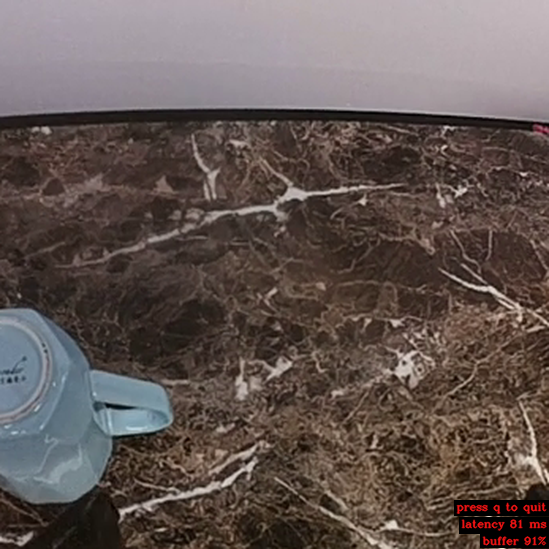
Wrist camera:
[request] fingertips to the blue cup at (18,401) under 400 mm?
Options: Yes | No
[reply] Yes
